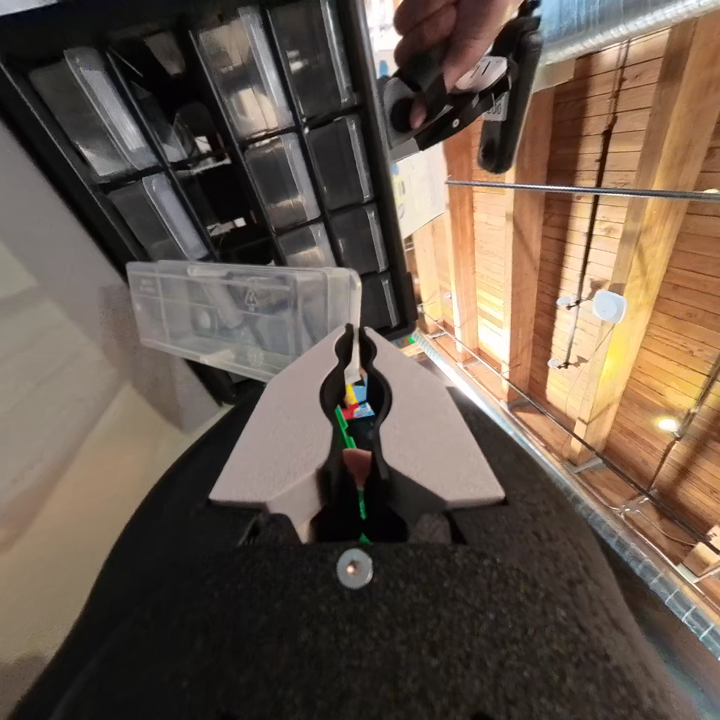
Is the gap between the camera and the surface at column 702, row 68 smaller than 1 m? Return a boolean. False
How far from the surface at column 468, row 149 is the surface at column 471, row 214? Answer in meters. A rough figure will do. ~0.8 m.
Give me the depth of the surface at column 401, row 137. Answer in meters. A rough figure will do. ~0.3 m.
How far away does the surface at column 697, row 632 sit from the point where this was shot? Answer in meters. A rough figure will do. ~2.4 m.
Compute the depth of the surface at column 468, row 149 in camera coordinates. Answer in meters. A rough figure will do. ~3.8 m.
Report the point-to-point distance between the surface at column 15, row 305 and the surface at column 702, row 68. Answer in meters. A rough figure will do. ~2.9 m.
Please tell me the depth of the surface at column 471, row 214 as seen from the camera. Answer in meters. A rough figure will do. ~4.3 m.
